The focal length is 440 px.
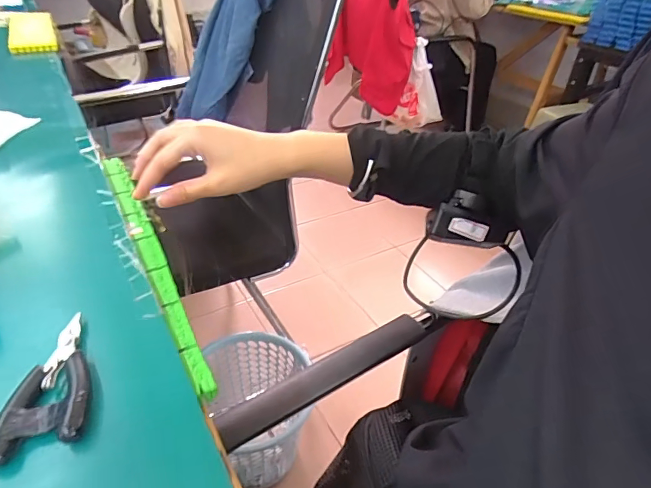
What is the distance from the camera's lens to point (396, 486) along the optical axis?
1.026ft

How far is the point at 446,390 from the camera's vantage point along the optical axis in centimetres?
61.0

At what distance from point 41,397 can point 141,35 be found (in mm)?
1727

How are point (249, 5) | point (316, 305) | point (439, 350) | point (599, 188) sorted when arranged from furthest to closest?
point (316, 305) → point (249, 5) → point (439, 350) → point (599, 188)

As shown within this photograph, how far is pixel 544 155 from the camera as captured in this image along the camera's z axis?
327mm

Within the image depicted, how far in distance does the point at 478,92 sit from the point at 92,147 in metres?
2.47

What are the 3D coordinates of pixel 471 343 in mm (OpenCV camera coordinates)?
(185, 127, 555)

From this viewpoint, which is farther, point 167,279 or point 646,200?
point 167,279

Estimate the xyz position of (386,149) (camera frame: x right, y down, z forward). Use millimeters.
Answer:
(54, -84, 386)

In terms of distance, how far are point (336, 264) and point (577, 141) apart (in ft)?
4.48

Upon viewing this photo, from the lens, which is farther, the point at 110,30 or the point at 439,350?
the point at 110,30

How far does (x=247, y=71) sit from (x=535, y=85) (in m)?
2.17

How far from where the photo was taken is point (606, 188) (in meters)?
0.25

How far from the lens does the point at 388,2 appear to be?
1.84 metres

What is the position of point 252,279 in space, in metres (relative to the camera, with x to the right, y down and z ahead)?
(-0.155, 0.076, 0.924)

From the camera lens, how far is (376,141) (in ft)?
1.28

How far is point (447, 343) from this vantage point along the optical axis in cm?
59.0

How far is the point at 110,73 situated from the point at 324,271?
1.35m

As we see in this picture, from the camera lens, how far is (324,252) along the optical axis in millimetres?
1620

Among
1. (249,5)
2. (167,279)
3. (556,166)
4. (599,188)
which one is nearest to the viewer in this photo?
(599,188)

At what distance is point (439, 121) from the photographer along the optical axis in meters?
2.25

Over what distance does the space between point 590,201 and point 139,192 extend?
1.160 feet

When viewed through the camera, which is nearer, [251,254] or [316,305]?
[251,254]
